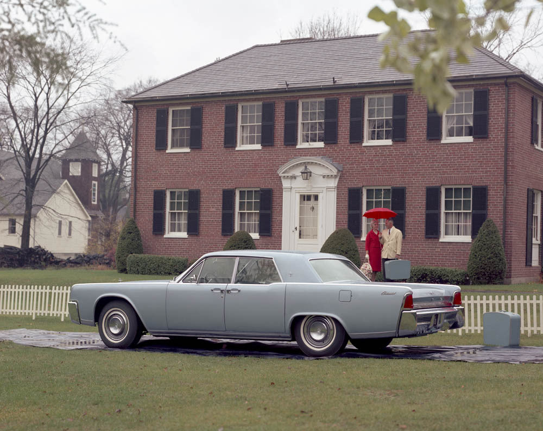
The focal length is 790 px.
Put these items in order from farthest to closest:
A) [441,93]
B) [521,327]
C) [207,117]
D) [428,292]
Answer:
[207,117] > [521,327] > [428,292] > [441,93]

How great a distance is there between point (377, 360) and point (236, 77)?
20653mm

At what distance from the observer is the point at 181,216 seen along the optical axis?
29094mm

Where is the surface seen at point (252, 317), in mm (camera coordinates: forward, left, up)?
(10586, 257, -1353)

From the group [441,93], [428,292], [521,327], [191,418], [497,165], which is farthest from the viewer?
[497,165]

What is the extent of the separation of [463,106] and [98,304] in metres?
16.3

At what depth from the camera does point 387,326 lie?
32.0 feet

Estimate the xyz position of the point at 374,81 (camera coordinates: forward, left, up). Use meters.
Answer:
(25.80, -3.34, 4.35)

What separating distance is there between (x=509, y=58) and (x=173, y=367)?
112 feet

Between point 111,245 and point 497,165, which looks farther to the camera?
point 111,245

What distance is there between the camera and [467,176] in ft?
80.5

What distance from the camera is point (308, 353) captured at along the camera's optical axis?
33.5 feet

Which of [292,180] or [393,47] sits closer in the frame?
[393,47]

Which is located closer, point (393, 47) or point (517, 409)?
point (393, 47)

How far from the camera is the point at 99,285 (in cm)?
1176

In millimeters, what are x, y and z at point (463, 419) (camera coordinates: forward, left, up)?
(6398, -1550, -1644)

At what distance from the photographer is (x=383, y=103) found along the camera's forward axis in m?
26.0

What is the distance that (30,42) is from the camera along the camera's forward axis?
7395mm

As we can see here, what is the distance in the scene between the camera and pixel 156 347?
11711mm

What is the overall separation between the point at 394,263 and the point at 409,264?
39cm

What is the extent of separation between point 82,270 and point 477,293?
17.6 m

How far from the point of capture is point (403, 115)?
25406mm

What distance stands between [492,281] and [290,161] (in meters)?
7.75
